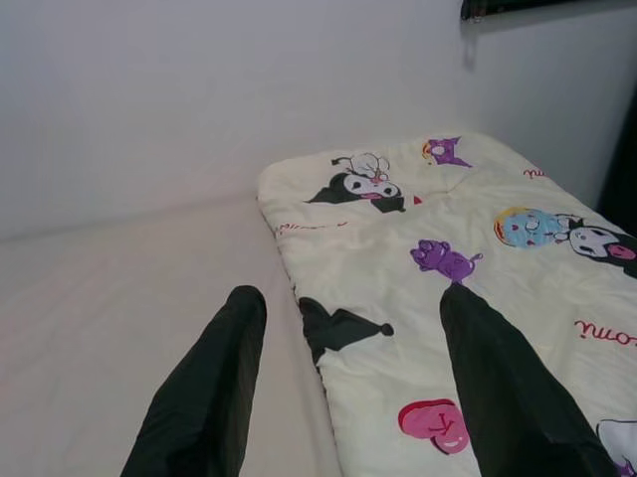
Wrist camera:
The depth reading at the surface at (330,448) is 48 cm.
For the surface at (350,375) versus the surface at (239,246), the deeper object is the surface at (239,246).
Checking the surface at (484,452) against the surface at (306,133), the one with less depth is the surface at (484,452).
